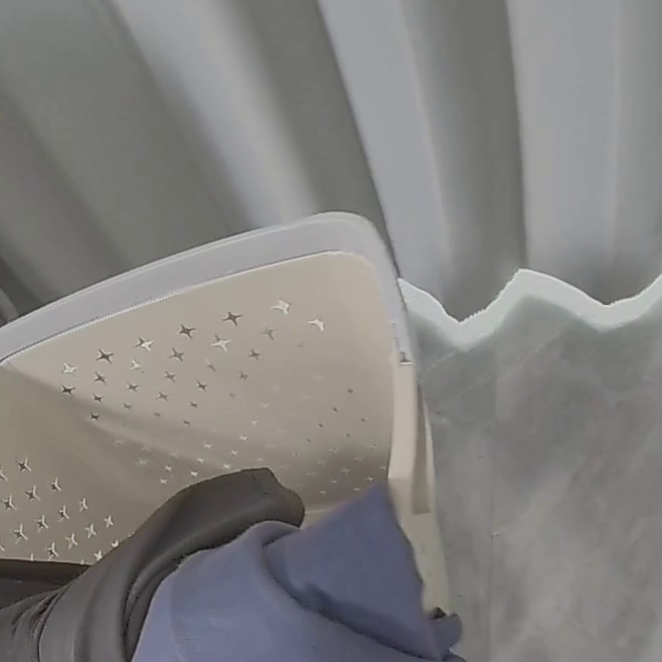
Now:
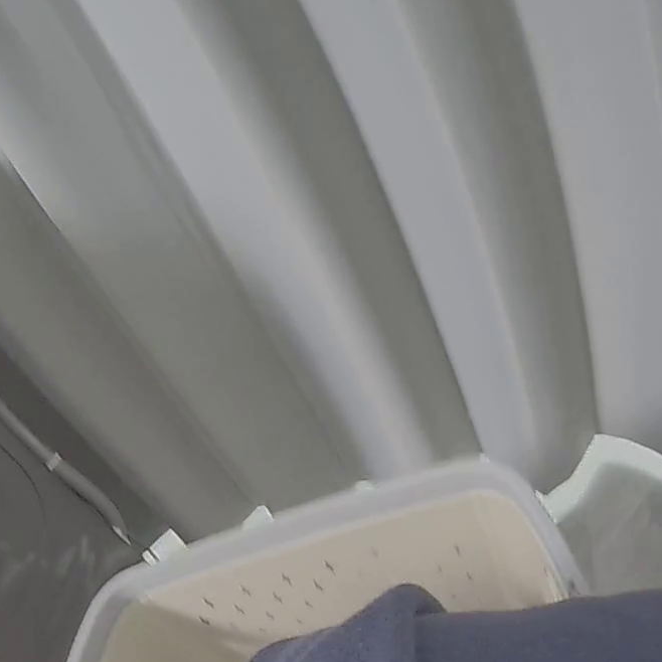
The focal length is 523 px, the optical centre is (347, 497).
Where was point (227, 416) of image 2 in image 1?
[129, 206]
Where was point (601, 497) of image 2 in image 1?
[515, 328]
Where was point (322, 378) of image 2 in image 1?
[231, 171]
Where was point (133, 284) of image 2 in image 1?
[33, 60]
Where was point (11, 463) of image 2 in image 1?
out of view
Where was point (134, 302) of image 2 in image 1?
[33, 79]
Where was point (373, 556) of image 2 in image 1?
[231, 322]
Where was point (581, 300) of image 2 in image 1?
[511, 108]
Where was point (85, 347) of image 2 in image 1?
out of view
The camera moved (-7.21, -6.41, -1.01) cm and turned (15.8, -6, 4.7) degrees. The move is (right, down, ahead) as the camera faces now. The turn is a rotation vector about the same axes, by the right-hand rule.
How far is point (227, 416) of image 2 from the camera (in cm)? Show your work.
Match in image 1: (129, 206)
Lens distortion: too large to triangulate
Depth by eye ≈ 71.2 cm
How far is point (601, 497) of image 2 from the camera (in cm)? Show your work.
Match in image 1: (515, 328)
Lens distortion: too large to triangulate
Depth by eye ≈ 70.7 cm
